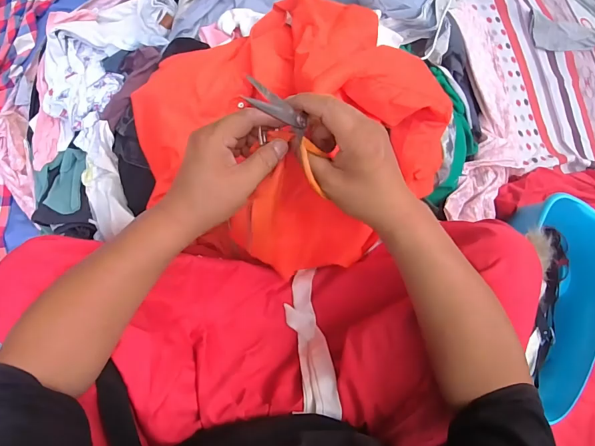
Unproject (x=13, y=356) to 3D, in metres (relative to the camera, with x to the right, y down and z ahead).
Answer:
(-0.258, 0.119, 0.295)

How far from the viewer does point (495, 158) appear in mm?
810

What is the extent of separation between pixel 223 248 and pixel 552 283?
75.8 centimetres

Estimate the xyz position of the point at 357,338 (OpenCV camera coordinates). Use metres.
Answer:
(0.075, 0.135, 0.473)

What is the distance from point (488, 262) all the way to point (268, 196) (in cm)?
25.1

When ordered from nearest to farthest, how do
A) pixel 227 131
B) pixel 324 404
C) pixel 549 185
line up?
pixel 227 131
pixel 324 404
pixel 549 185

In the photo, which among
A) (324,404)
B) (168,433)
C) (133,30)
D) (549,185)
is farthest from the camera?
(549,185)

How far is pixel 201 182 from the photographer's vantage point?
1.133 ft

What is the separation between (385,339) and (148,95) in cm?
49.1

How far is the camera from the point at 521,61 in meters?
0.958

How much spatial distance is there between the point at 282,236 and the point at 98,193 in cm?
43.7

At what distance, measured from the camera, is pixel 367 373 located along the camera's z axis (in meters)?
0.454

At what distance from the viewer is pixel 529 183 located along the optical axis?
853 millimetres

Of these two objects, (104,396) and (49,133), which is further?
(49,133)

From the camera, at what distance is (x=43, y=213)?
28.41 inches

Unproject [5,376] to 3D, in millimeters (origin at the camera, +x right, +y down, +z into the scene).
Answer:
(-259, 134, 280)

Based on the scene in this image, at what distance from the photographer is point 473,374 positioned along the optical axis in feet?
1.123

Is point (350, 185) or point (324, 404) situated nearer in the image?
point (350, 185)

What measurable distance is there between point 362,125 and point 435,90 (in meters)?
0.309

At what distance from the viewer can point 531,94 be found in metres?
0.953

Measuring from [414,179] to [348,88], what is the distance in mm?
199

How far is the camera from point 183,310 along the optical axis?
1.684ft
